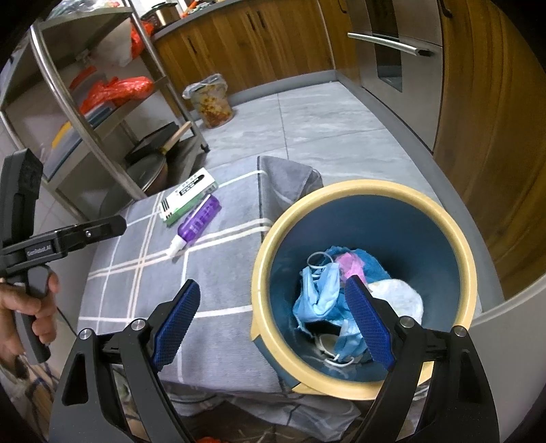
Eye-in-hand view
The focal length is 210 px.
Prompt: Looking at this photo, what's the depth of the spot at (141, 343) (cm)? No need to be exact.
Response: 6

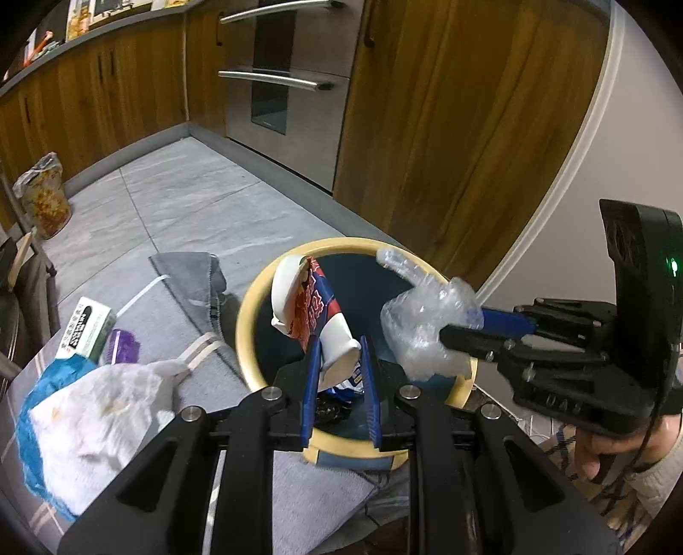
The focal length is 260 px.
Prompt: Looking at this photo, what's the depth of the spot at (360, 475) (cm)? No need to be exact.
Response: 19

